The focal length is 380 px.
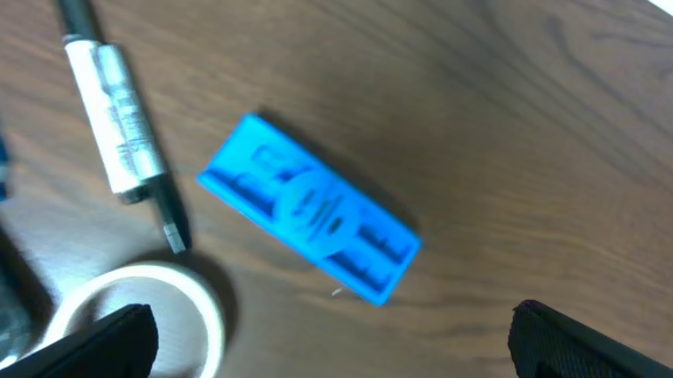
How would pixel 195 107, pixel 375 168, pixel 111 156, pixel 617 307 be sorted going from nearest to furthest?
pixel 111 156 < pixel 195 107 < pixel 375 168 < pixel 617 307

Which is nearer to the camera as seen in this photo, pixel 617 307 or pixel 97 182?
pixel 97 182

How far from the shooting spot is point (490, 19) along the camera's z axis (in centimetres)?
30.0

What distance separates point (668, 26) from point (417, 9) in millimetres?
241

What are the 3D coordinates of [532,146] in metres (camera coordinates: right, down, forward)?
(0.155, -0.034, 0.303)

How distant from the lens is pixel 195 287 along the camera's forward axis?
0.218 metres

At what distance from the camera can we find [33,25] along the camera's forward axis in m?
0.225

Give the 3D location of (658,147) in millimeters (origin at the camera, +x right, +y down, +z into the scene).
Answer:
(279, -36, 332)

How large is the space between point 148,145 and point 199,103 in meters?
0.042

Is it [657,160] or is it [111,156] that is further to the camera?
[657,160]

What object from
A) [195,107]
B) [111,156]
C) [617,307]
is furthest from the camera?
[617,307]

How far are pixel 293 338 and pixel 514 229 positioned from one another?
18.5cm

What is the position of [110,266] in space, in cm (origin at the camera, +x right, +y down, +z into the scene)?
(-13.9, 4.8, 22.8)

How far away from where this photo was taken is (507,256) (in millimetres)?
292

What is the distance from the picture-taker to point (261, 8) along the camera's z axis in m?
0.258

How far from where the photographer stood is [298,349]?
0.252 meters

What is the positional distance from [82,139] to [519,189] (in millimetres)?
308

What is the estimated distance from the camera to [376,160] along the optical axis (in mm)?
272

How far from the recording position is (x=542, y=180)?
11.94 inches

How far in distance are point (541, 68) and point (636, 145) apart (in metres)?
0.110

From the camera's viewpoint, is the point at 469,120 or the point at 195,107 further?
the point at 469,120

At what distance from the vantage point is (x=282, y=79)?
0.259 metres

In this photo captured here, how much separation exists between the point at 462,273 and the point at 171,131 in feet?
0.744
